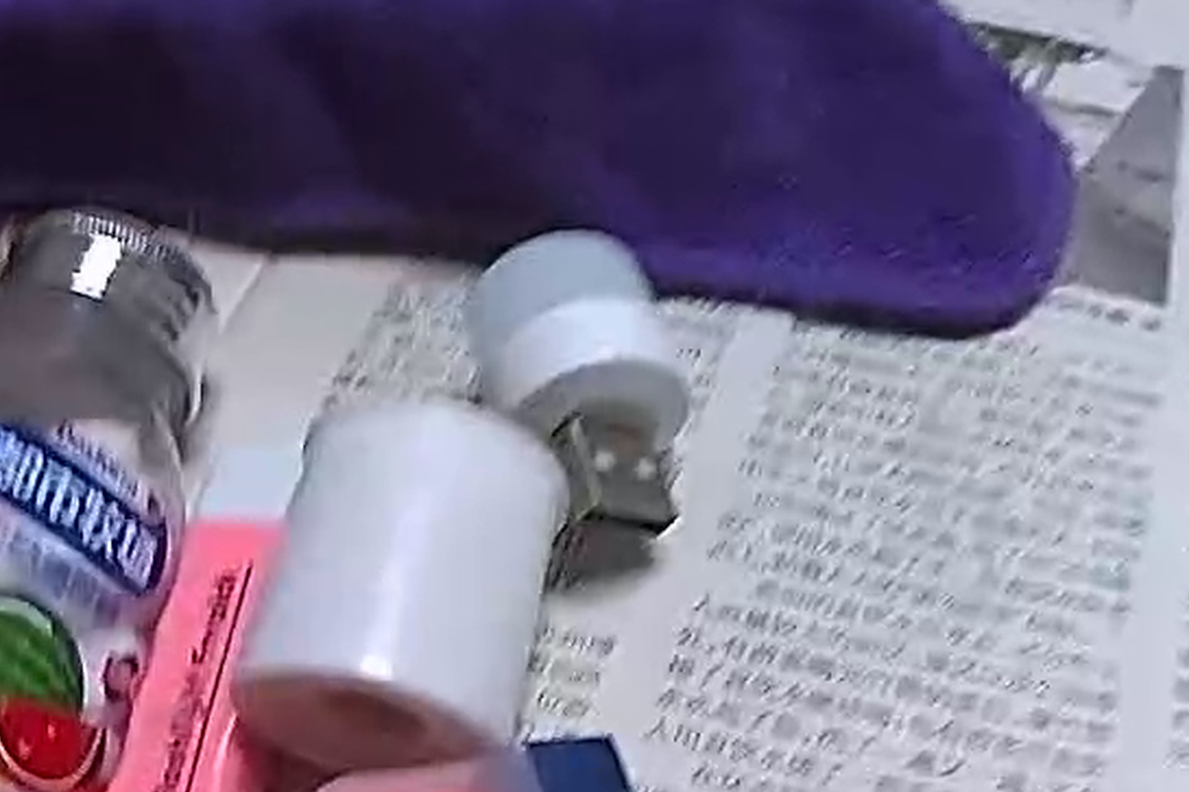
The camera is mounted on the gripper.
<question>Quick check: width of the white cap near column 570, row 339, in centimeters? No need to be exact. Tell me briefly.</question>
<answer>About 2 cm across.</answer>
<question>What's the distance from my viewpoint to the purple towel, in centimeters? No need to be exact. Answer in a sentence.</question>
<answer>The purple towel sits about 16 cm away.</answer>
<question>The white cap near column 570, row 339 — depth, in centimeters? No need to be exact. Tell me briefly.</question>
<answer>Somewhere near 14 cm.</answer>
